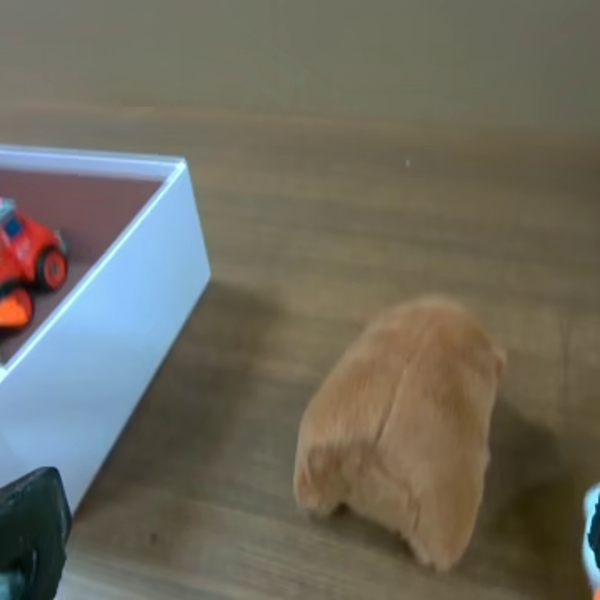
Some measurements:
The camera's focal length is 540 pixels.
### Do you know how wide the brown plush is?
Around 7.1 centimeters, I'd say.

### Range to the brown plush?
About 20.0 centimeters.

